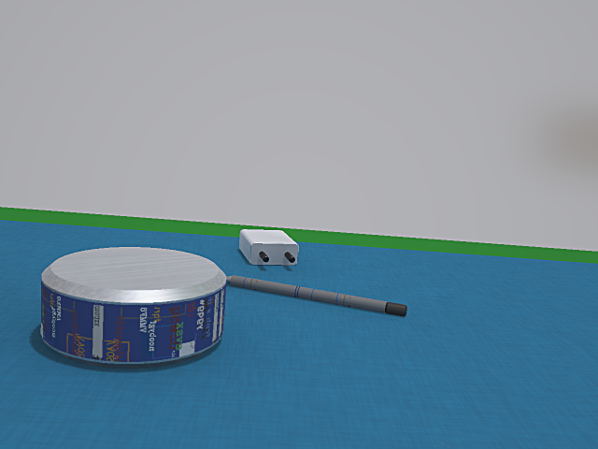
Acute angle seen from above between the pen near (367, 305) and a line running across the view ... 18°
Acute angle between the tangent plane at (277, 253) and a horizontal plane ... 90°
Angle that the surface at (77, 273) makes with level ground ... 0°
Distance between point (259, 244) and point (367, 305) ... 11.2 centimeters
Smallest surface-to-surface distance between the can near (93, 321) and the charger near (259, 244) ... 10.5 centimeters
